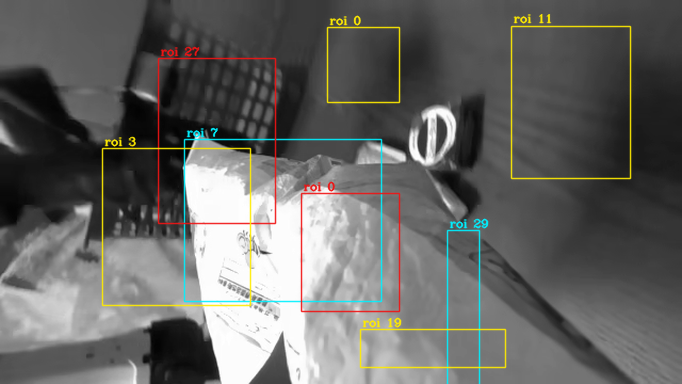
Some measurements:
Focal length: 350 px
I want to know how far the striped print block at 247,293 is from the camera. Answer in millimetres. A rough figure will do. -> 142 mm
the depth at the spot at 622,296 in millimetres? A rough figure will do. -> 204 mm
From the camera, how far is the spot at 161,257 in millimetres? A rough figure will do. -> 1037 mm
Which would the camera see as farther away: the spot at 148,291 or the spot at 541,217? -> The spot at 148,291
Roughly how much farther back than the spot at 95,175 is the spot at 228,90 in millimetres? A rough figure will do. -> 265 mm
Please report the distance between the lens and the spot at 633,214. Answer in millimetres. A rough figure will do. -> 208 mm
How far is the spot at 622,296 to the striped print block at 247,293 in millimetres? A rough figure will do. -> 217 mm
